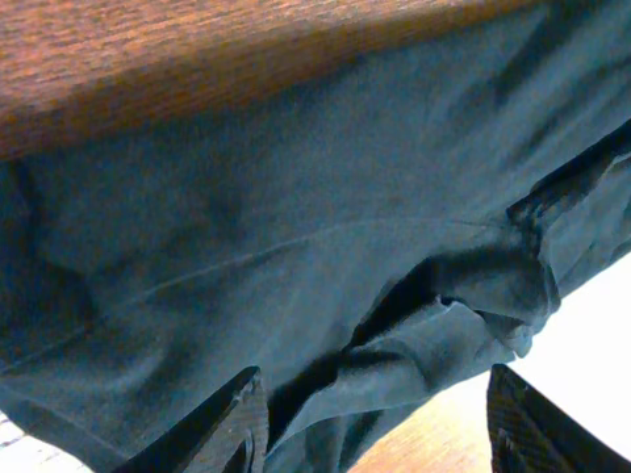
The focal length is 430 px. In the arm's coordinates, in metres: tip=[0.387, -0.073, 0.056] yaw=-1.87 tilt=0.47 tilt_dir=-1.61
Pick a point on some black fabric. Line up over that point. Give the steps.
Black fabric: pixel (339, 237)
Spot straight below the gripper: (300, 284)
Gap right in the image ≈ 0.015 m
Gap up in the image ≈ 0.015 m
Image right, in the arm's axes = (cos(yaw), sin(yaw)) = (cos(-1.87), sin(-1.87)) = (-0.295, -0.956)
Image up, in the arm's axes = (-sin(yaw), cos(yaw)) = (0.956, -0.295)
Move = gap right * image right + gap up * image up = 0.015 * (-0.295, -0.956) + 0.015 * (0.956, -0.295) = (0.010, -0.019) m
Goal = tip + move = (0.387, -0.073) + (0.010, -0.019) = (0.397, -0.092) m
Distance to move = sqrt(0.010^2 + (-0.019)^2) = 0.021 m
Already lined up (within 0.02 m)? 0.021 >= 0.02, so no
